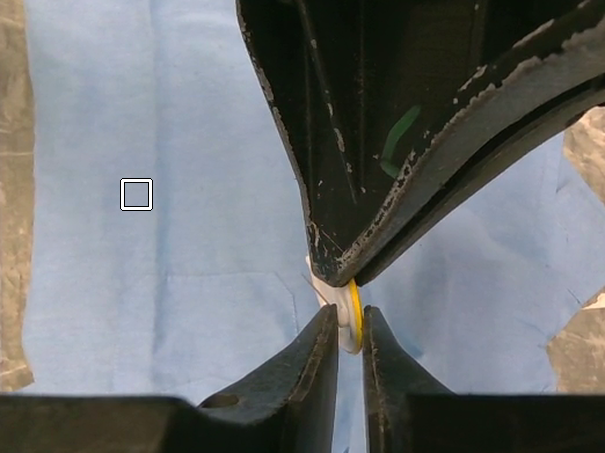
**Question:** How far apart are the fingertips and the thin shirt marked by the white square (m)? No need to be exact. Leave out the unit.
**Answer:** 0.23

